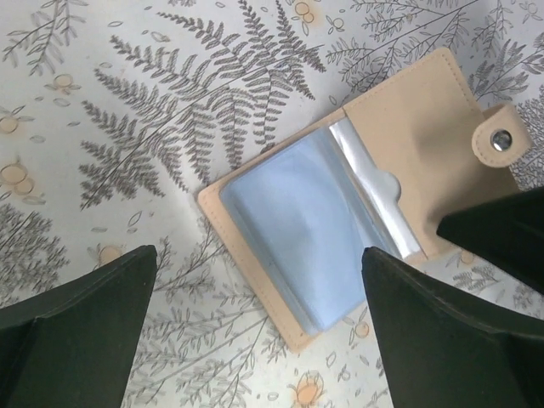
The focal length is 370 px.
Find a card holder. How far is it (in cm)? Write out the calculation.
Location: (439, 144)
Opposite edges: (244, 274), (510, 106)
Size in the image = sqrt((510 - 244)^2 + (274 - 106)^2) = 315 px
Physical size ≈ 15.2 cm
Depth = focal length * physical size / size in the image = 370 * 15.2 / 315 = 17.9 cm
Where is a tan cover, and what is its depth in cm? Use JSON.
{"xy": [424, 127], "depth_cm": 19.3}
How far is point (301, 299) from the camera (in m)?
0.201
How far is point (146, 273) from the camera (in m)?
0.137
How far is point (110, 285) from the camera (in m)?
0.105
